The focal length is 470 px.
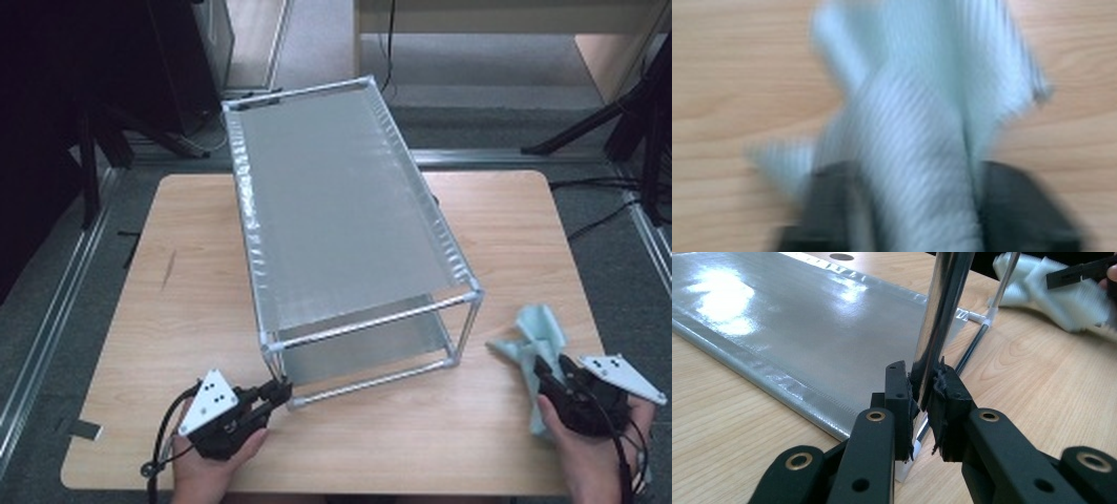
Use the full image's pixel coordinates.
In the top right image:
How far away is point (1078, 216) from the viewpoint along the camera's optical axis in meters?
0.164

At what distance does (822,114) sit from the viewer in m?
0.203

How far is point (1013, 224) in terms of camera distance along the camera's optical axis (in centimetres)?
7.8

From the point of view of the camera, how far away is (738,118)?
0.667 feet

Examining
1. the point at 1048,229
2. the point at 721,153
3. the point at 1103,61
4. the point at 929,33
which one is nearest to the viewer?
the point at 1048,229

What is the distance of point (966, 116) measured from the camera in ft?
0.330

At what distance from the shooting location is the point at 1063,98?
0.202 m

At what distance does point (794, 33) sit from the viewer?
240 millimetres

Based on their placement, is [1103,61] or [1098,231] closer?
[1098,231]

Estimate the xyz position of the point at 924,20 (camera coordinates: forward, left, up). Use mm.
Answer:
(113, -7, 24)

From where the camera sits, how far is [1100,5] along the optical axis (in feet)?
0.801

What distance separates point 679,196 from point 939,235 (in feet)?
0.427

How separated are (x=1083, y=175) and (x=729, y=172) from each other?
0.444 ft

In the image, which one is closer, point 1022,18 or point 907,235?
point 907,235

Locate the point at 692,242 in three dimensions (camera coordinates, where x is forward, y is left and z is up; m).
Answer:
(0.163, 0.072, -0.042)

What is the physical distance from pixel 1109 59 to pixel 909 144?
160mm

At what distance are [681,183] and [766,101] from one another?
0.051 meters
